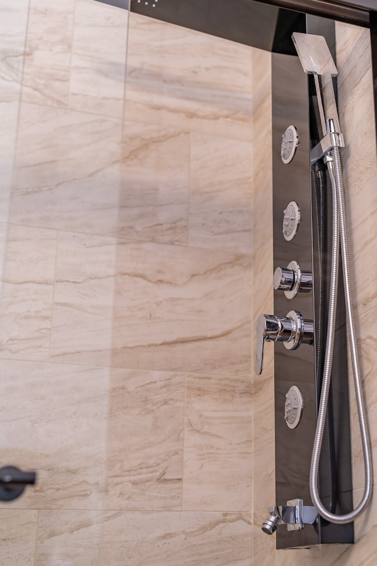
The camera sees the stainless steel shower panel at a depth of 2.2 m.
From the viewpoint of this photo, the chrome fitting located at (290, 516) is 2.1 m away.
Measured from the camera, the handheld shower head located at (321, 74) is 2.2 m away.
